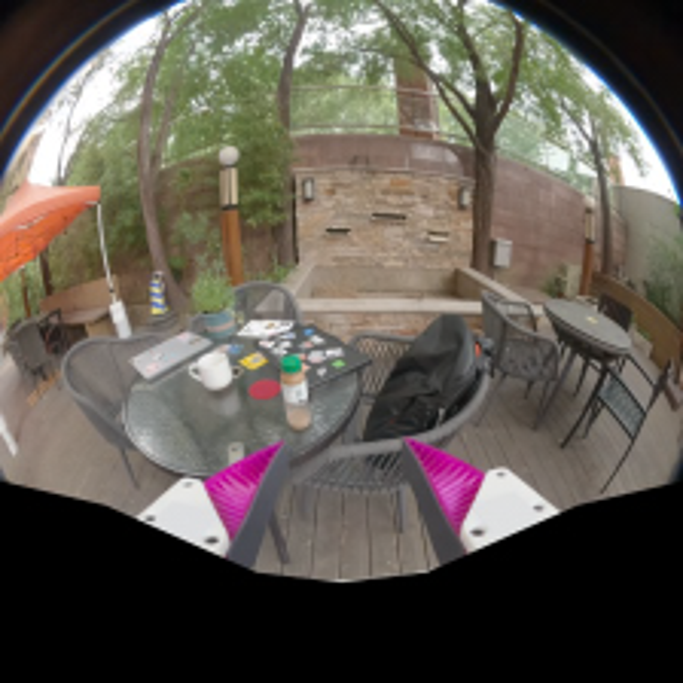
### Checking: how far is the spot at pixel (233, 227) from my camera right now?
approx. 258 centimetres

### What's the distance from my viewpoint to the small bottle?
approx. 52 centimetres

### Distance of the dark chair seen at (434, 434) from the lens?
approx. 57 centimetres

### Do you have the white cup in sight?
yes

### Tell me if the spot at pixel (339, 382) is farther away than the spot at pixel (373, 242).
no

